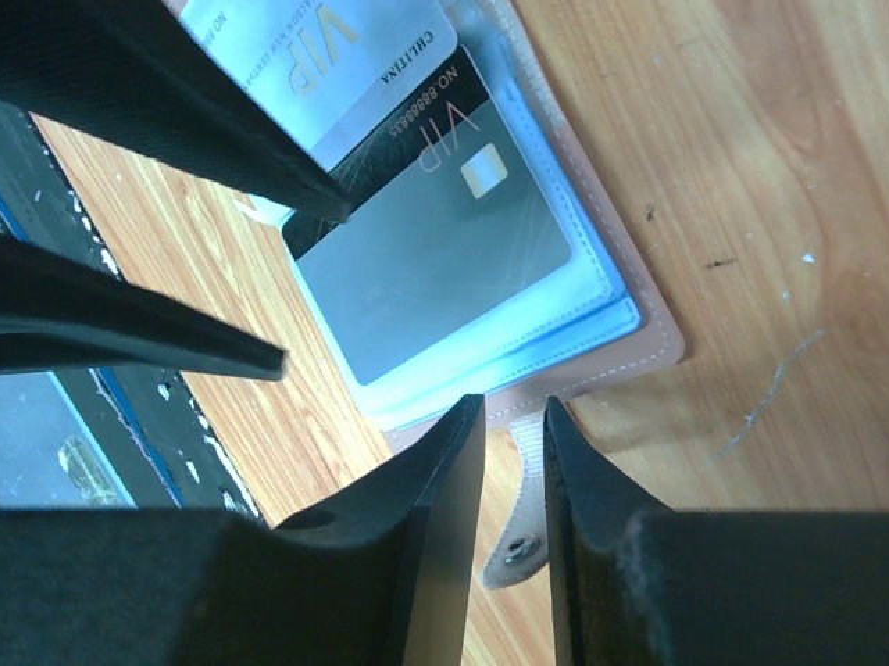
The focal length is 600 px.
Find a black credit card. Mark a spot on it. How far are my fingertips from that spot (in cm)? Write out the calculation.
Where the fingertips would meet: at (509, 408), depth ≈ 14.9 cm
Black credit card: at (446, 242), depth ≈ 14.8 cm
Forward = object depth - fingertip depth = 14.8 - 14.9 = -0.1 cm
Right of the fingertips ≈ -1.6 cm
Down from the fingertips ≈ -4.1 cm
Total distance = √(forward² + right² + down²) = √((-0.1)² + (-1.6)² + (-4.1)²) = 4.4 cm
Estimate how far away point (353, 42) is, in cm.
14.1
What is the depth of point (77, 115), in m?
0.114
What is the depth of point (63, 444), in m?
0.368
